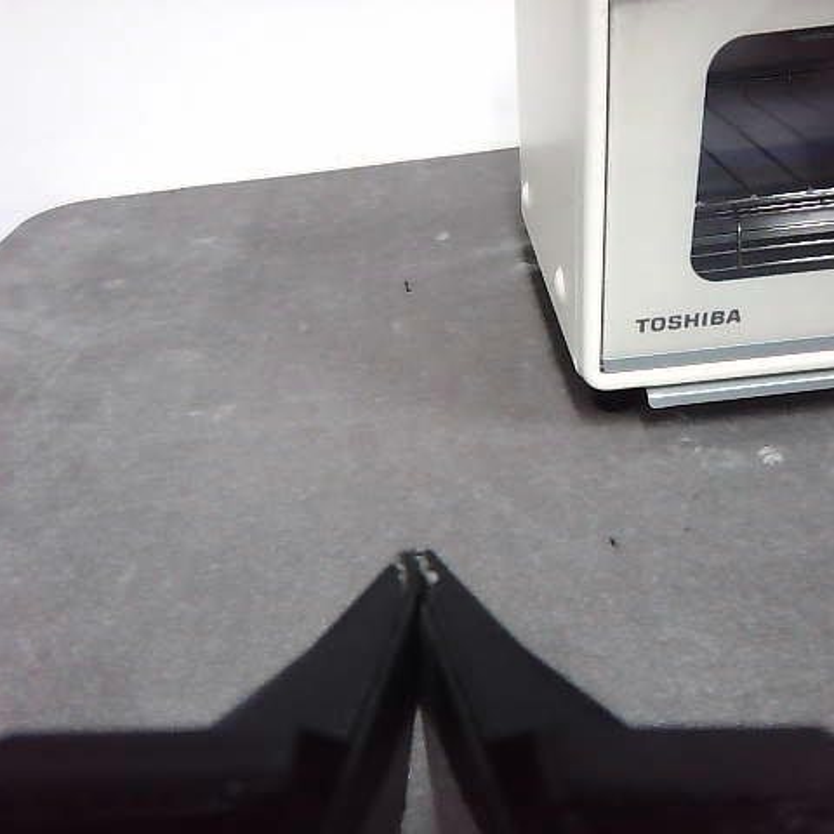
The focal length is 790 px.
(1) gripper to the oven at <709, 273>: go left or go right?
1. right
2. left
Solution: 1.
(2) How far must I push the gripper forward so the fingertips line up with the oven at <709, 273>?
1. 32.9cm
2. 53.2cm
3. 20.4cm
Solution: 3.
